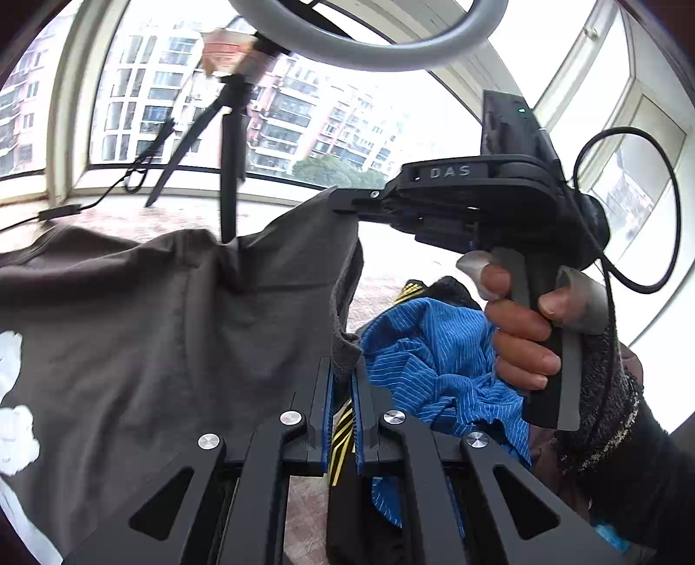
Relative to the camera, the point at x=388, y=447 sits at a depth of sixty-three millimetres.
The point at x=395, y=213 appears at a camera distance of one hundred forty-eight millimetres.
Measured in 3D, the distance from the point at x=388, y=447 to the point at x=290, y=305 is one hundred thirty-three millimetres.
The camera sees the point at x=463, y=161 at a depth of one hundred two millimetres.
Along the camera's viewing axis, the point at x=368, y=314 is two hundred eighty-two millimetres out.
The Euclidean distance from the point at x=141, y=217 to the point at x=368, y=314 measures two hundred seventy millimetres.
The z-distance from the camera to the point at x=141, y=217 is two hundred fifteen millimetres.
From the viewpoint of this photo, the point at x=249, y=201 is three hundred twenty-seven millimetres away.
